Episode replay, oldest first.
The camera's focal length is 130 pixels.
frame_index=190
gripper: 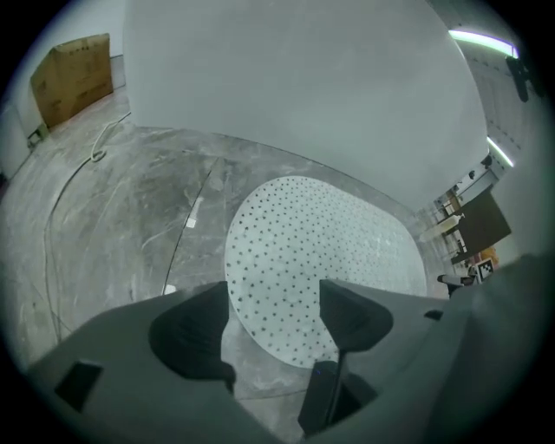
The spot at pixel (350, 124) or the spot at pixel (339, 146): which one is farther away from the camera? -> Between the spot at pixel (350, 124) and the spot at pixel (339, 146), the object deeper in the scene is the spot at pixel (339, 146).
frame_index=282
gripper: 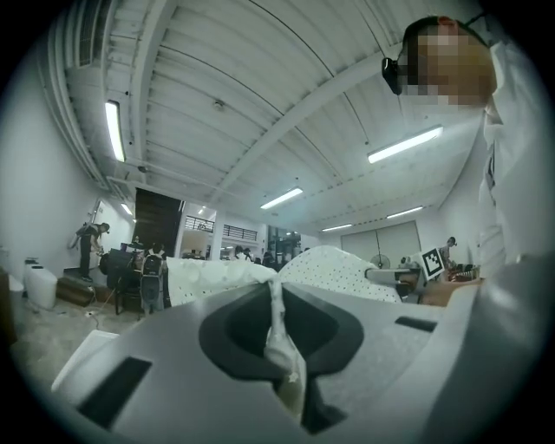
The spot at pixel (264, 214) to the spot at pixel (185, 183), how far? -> The real-world distance between the spot at pixel (264, 214) and the spot at pixel (185, 183) is approximately 2.58 m.
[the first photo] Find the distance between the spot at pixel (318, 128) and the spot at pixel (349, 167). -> The 3D distance between the spot at pixel (318, 128) and the spot at pixel (349, 167) comes to 0.18 m.
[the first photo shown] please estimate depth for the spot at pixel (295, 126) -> The range from the camera to the spot at pixel (295, 126) is 0.35 m.
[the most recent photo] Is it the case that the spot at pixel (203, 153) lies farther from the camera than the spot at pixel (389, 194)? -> no
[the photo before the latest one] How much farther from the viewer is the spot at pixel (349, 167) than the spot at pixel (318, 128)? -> Seen from the camera, the spot at pixel (349, 167) lies further off than the spot at pixel (318, 128) by about 0.07 m.
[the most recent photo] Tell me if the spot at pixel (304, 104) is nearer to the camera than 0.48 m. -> no
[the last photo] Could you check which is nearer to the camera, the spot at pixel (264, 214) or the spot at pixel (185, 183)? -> From the camera's viewpoint, the closer of the spot at pixel (264, 214) and the spot at pixel (185, 183) is the spot at pixel (185, 183).
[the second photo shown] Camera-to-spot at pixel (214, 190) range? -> From the look of it, the spot at pixel (214, 190) is 2.98 m from the camera.
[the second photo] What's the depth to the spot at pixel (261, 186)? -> The distance from the camera to the spot at pixel (261, 186) is 2.91 m.
